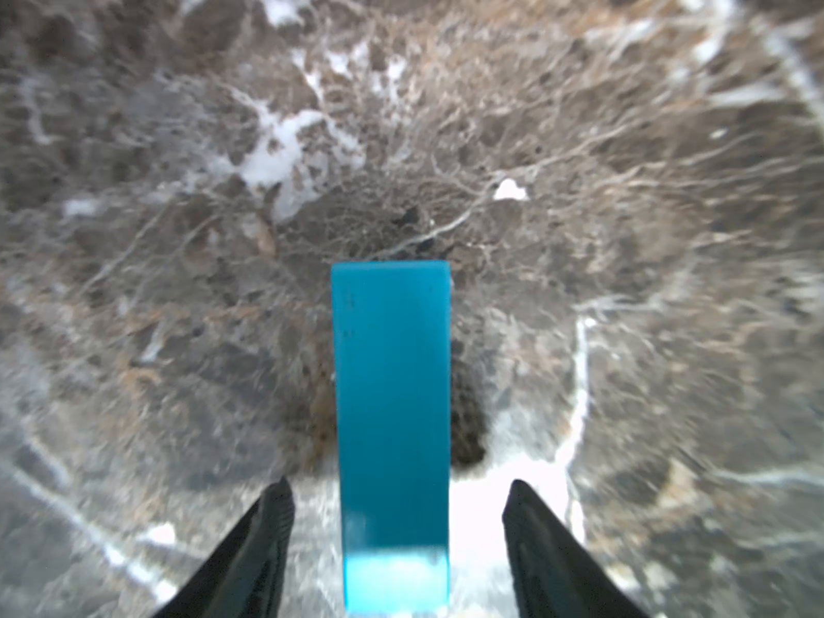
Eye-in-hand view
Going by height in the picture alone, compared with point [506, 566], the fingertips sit higher.
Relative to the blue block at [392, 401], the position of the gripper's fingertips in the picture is lower.
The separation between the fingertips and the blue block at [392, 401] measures 28mm.
